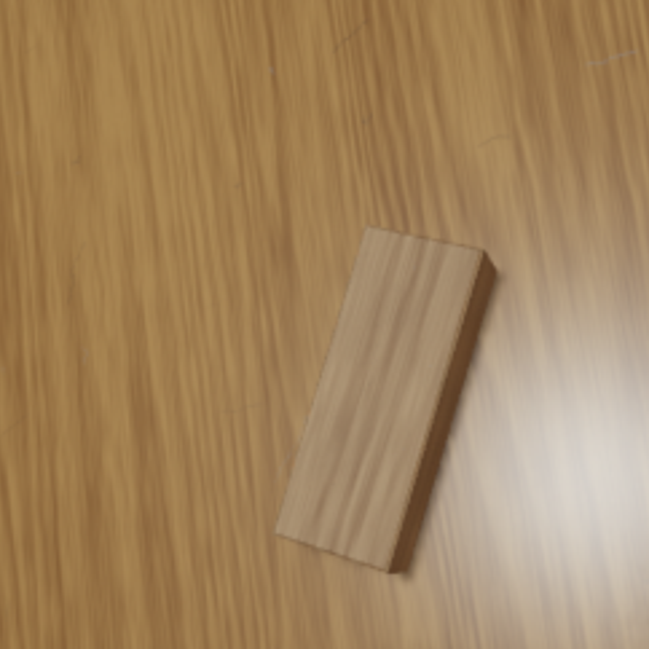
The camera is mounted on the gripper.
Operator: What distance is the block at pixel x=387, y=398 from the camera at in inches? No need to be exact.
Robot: Measured from the camera, the block at pixel x=387, y=398 is 10 inches away.
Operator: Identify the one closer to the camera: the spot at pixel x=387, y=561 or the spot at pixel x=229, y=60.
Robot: Between the spot at pixel x=387, y=561 and the spot at pixel x=229, y=60, the one more in the foreground is the spot at pixel x=387, y=561.
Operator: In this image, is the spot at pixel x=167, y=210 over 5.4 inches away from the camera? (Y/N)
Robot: Y.
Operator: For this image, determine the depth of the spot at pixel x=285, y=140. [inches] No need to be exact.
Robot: In camera coordinates, the spot at pixel x=285, y=140 has a depth of 12 inches.
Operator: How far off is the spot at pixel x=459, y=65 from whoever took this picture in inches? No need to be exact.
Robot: Looking through the camera, the spot at pixel x=459, y=65 is about 11 inches away.
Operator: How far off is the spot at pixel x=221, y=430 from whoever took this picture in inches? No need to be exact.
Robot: The distance from the camera to the spot at pixel x=221, y=430 comes out to 11 inches.
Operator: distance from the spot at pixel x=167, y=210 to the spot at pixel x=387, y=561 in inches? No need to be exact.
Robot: The actual distance between the spot at pixel x=167, y=210 and the spot at pixel x=387, y=561 is close to 5 inches.
